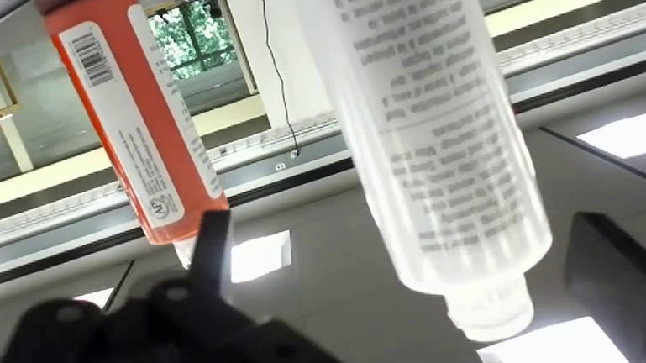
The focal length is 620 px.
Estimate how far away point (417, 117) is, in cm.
16.9
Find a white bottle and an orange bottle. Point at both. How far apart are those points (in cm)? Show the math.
White bottle: at (415, 81), depth ~ 16.6 cm
Orange bottle: at (133, 114), depth ~ 31.9 cm
Offset across the image ~ 11.5 cm
Depth offset = 31.9 - 16.6 = 15.3 cm
Distance = sqrt(offset across the image**2 + depth offset**2) = sqrt(11.5**2 + 15.3**2) = 19.1 cm
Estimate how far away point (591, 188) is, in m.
3.272
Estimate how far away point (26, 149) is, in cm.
498.7
